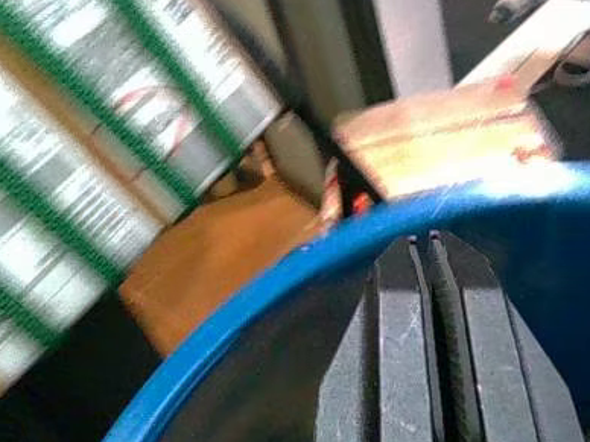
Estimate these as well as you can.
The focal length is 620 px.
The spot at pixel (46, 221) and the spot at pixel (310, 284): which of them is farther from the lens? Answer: the spot at pixel (46, 221)
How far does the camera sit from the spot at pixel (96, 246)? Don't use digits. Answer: thirty-four centimetres
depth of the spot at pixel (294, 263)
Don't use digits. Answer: twenty-two centimetres
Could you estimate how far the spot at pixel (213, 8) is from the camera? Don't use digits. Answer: thirty-eight centimetres
